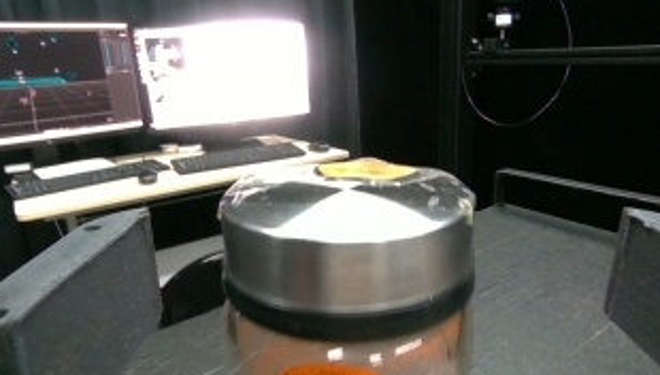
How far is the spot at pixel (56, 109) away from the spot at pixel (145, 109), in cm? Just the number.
26.2
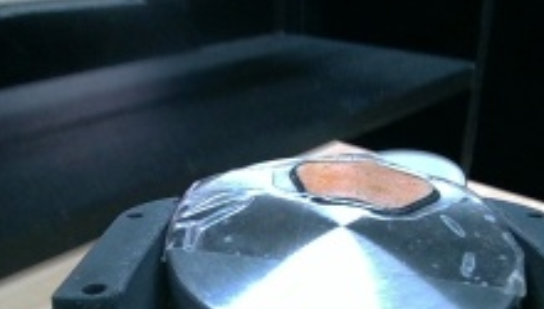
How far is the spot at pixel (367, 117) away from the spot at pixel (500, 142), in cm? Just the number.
101.1
